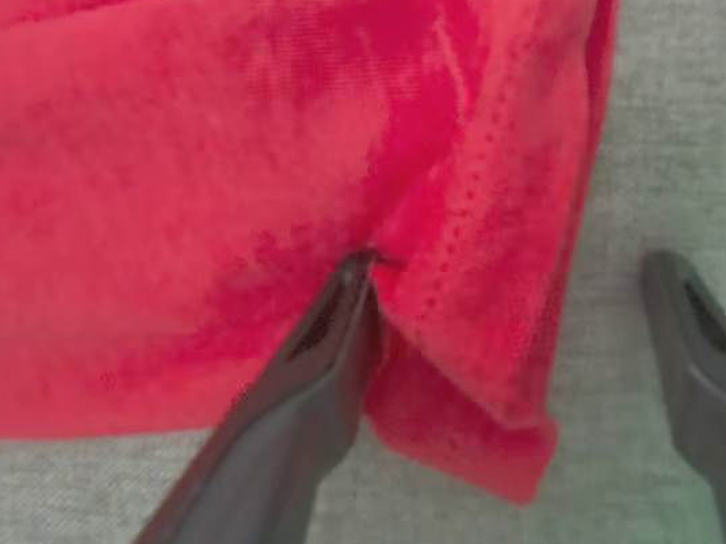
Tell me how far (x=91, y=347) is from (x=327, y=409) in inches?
1.68

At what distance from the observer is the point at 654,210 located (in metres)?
0.089

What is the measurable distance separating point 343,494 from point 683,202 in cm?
6.6

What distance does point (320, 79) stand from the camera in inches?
3.71

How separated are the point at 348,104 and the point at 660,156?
4.5cm

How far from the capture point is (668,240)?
0.293ft

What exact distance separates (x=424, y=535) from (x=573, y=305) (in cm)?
4.1

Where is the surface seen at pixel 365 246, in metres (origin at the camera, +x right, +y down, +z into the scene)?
(0.000, -0.004, 0.099)

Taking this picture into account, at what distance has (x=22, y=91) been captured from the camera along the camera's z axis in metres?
0.100

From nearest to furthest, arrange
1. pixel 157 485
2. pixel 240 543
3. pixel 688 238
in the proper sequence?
pixel 240 543 → pixel 688 238 → pixel 157 485

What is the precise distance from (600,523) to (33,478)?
0.086 metres

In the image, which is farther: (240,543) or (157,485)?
(157,485)

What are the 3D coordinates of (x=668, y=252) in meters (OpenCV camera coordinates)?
(0.043, -0.003, 0.089)

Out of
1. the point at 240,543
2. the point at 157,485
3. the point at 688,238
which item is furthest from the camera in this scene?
the point at 157,485

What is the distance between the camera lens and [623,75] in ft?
0.292

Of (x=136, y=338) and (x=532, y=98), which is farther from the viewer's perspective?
(x=136, y=338)

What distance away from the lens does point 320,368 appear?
0.275 ft

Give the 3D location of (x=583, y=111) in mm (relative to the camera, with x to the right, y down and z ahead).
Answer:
(29, -22, 85)

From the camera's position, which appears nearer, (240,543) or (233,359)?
(240,543)

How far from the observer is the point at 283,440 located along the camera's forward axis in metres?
0.077

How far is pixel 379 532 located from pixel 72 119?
74 millimetres

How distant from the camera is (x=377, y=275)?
96mm

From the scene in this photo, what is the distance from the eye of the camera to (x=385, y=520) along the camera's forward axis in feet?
0.335
